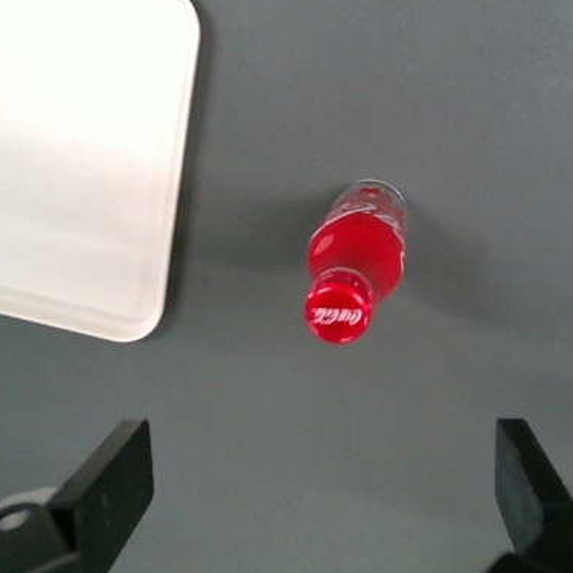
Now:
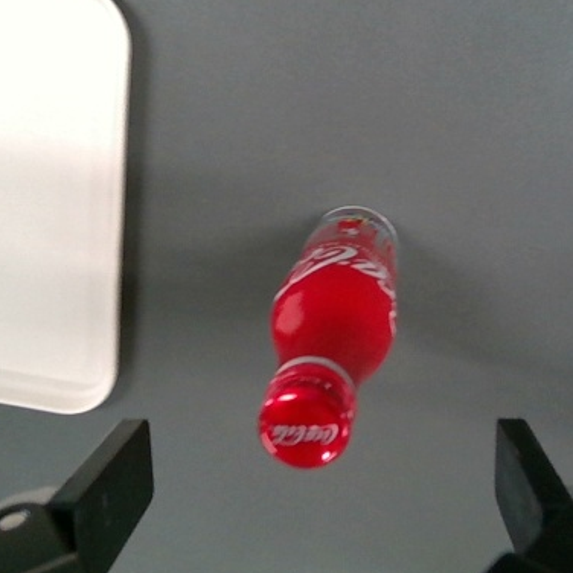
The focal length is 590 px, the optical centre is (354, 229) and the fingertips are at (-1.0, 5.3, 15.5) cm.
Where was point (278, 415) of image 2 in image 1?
[318, 302]
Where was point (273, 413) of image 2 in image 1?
[315, 302]
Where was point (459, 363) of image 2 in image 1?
[452, 317]
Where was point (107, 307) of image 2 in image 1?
[161, 249]
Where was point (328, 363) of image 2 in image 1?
[356, 272]
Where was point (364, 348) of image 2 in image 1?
[381, 269]
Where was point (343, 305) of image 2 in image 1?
[367, 238]
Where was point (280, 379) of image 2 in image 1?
[320, 280]
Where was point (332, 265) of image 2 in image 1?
[358, 213]
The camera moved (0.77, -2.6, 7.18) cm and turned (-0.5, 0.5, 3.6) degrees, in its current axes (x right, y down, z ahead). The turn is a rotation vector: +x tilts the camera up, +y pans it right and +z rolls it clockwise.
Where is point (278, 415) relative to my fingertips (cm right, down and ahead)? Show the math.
Same point in image 1: (318, 302)
Lens distortion: small
Corrected for the turn = (318, 302) rotated by (0.5, -0.5, -3.6) degrees = (317, 299)
Parallax in y = 299 − 415 = -116 px
Pixels from centre = 299 − 229 = 70 px
Depth = (focal length × move down − pixels from centre × move ahead) / parallax = (590 × (-2.6) − 70 × 7.18) / (-116) = (-1534 − 502.6) / (-116) = -2036.6 / (-116) = 17.6 cm
Right of the camera = (x − centre x) × depth / focal length = (278 − 354) × 17.6 / 590 = -2.3 cm
Down from the camera = (y − centre y) × depth / focal length = (415 − 229) × 17.6 / 590 = 5.5 cm
From the fingertips = (right, down, depth) − fingertips = (-2.3, 5.5, 17.6) − (-1.0, 5.3, 15.5) = (-1.3, 0.2, 2.1) cm
If I closed now, would that point be between the fingertips? no
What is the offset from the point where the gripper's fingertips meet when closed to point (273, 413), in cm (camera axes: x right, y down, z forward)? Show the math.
Same point in image 1: (315, 302)
Lens distortion: small
Corrected for the turn = (315, 302) rotated by (0.5, -0.5, -3.6) degrees = (314, 299)
Parallax in y = 299 − 413 = -114 px
Pixels from centre = 299 − 229 = 70 px
Depth = (focal length × move down − pixels from centre × move ahead) / parallax = (590 × (-2.6) − 70 × 7.18) / (-114) = (-1534 − 502.6) / (-114) = -2036.6 / (-114) = 17.9 cm
Right of the camera = (x − centre x) × depth / focal length = (273 − 354) × 17.9 / 590 = -2.5 cm
Down from the camera = (y − centre y) × depth / focal length = (413 − 229) × 17.9 / 590 = 5.6 cm
From the fingertips = (right, down, depth) − fingertips = (-2.5, 5.6, 17.9) − (-1.0, 5.3, 15.5) = (-1.5, 0.3, 2.4) cm
If I closed now, would that point be between the fingertips? no
